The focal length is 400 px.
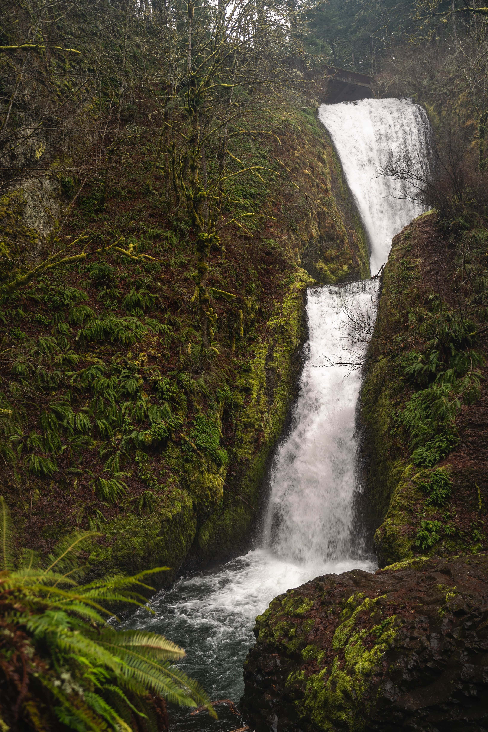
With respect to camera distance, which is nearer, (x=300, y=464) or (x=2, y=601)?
(x=2, y=601)

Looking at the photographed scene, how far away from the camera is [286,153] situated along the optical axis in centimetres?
1928

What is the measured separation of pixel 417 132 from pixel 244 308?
18177 millimetres

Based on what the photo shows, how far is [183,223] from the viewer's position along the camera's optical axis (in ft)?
40.9

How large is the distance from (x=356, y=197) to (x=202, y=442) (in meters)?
18.4

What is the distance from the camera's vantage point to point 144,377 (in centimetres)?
875

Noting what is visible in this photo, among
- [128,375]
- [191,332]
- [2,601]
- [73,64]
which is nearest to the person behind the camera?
[2,601]

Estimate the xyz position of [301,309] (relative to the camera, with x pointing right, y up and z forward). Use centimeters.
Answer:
(182, 179, 1275)

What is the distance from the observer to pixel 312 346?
12352 mm

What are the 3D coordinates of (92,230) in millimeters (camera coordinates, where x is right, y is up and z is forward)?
(-4145, 3725, 10977)

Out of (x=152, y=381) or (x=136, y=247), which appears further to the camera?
(x=136, y=247)

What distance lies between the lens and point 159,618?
693 centimetres

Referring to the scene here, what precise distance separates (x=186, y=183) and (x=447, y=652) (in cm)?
1404

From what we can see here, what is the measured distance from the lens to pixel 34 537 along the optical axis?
6.49 m

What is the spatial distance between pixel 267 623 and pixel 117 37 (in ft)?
59.9

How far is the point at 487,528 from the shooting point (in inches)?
242

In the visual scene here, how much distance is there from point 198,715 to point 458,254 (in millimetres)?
11068

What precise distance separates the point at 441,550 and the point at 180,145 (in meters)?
13.9

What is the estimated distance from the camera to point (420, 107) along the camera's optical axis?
2395 cm

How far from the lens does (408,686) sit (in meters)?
3.24

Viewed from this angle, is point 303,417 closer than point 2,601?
No

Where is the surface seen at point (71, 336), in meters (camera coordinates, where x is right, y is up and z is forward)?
(-3.75, 0.63, 8.72)

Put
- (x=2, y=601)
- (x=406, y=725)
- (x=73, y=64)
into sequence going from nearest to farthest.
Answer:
1. (x=2, y=601)
2. (x=406, y=725)
3. (x=73, y=64)
